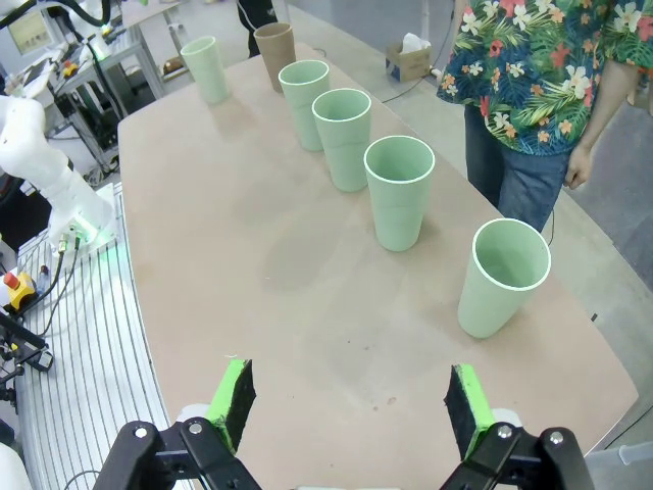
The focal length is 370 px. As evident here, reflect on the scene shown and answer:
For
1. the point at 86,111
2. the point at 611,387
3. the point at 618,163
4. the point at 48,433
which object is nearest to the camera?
the point at 611,387

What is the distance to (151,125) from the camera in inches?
33.69

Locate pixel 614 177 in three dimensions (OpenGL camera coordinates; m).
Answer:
(1.712, 0.484, -1.657)

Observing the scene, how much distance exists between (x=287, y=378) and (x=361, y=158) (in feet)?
1.136

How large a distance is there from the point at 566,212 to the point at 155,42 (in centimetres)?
391.7

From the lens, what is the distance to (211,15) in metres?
3.349

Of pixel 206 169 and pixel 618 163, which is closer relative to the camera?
pixel 206 169

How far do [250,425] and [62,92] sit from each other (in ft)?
7.567

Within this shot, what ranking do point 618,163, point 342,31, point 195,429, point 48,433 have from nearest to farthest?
point 195,429, point 48,433, point 618,163, point 342,31

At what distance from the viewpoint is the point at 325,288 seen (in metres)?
0.530

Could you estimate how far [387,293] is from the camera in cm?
51.3

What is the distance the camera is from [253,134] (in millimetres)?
754

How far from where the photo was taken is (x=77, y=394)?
63.0cm

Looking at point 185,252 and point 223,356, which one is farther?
point 185,252

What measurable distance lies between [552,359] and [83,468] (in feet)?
2.830

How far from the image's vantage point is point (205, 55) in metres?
0.727

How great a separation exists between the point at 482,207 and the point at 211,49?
2.233 feet

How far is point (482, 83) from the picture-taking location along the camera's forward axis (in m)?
0.718

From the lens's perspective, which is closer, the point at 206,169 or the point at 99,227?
the point at 206,169

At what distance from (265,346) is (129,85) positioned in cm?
270.5

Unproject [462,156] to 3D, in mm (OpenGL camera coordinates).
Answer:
(747, 559, -1859)

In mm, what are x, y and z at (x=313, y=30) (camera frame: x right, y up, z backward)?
(-123, 2181, -3021)

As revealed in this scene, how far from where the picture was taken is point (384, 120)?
0.716 metres
